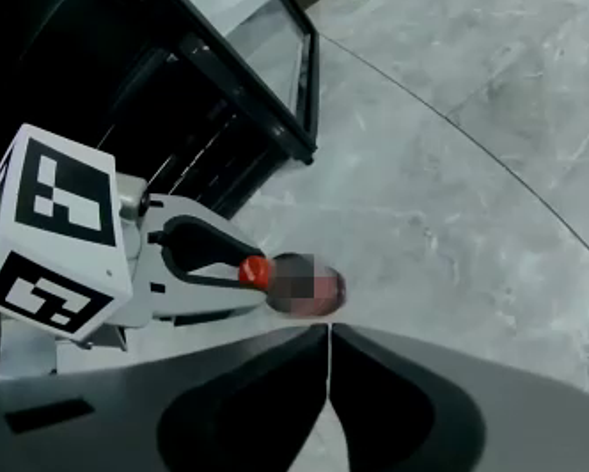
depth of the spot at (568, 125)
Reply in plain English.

Approximately 233 millimeters.

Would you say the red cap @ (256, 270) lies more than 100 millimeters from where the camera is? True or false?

true

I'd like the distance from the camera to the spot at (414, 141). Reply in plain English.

Roughly 367 millimeters.

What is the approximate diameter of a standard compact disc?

A standard compact disc is approximately 12 centimetres in diameter.

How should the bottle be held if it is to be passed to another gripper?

It should be held firmly but gently at one end, leaving the other end free for the receiving gripper.

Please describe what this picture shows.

A white gripper bearing black-and-white square markers holds an object by its end above a grey, marbled surface, with a black structure at the upper left and another gripper's dark fingers in the foreground.

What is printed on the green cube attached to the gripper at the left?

The cube is white, with black-and-white square markers.

